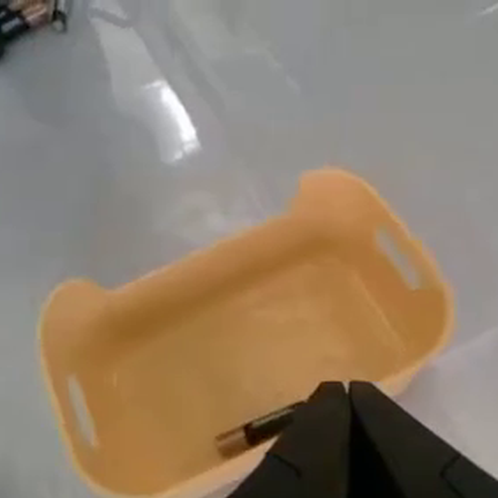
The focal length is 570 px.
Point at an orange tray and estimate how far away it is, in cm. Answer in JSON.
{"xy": [308, 302], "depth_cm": 28.7}
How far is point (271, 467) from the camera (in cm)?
7.1
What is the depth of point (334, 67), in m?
0.37
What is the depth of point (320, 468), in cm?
7.0
